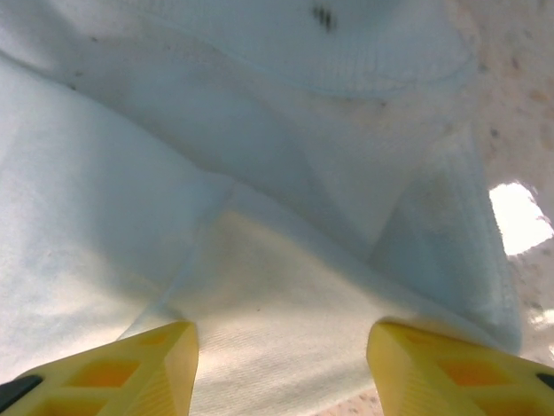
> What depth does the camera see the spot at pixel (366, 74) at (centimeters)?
6.7 cm
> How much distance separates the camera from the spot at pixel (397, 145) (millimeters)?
71 mm
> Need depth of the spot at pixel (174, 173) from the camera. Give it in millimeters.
83 mm
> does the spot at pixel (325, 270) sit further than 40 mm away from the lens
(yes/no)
yes
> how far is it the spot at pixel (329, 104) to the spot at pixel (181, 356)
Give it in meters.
0.065 m
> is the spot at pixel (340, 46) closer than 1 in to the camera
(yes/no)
no
